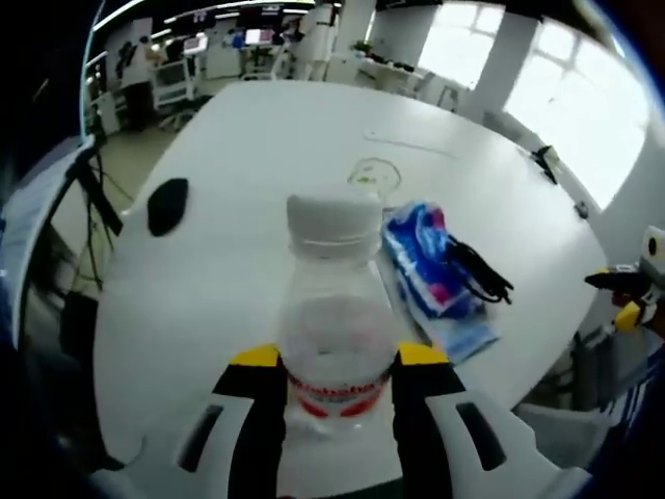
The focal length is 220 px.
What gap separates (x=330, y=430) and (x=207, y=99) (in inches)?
132.22

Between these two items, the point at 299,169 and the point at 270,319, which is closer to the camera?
the point at 270,319

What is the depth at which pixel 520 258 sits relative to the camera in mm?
332

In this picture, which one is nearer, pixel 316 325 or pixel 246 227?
pixel 316 325

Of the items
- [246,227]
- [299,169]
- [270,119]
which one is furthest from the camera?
[270,119]

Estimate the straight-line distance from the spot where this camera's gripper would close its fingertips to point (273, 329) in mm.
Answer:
98

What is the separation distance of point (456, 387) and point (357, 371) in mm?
39

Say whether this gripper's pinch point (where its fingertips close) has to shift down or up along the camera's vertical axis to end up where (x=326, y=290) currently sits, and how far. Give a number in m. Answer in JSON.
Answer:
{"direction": "up", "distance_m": 0.037}

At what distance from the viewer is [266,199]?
0.29 meters

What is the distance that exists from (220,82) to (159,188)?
404.2 centimetres

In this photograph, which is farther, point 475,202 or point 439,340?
point 475,202

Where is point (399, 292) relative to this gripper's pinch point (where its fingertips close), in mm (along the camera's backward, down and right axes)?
(-119, -1, 71)

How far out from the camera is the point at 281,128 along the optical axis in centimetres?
43.0

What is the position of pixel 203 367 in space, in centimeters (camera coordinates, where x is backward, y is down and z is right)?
(-15.7, 11.2, -12.9)

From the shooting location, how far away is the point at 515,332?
0.767ft

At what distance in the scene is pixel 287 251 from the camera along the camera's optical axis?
25.0cm

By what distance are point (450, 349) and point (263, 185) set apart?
1.070ft

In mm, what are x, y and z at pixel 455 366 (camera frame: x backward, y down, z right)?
(-199, 132, 131)

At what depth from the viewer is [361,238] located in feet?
0.21

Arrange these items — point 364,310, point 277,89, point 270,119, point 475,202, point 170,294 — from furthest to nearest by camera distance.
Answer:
point 277,89
point 270,119
point 475,202
point 170,294
point 364,310

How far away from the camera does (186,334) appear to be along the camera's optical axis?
6.71 inches

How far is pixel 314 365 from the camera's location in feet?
0.25

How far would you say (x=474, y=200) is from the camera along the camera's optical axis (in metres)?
0.41

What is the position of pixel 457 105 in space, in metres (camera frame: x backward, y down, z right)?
(-1.160, -1.026, 0.841)

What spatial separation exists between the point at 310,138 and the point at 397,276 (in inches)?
13.12

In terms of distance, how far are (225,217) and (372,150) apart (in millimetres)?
324

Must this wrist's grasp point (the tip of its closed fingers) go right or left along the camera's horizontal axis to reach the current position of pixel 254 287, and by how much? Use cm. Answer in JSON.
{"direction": "left", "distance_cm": 8.7}
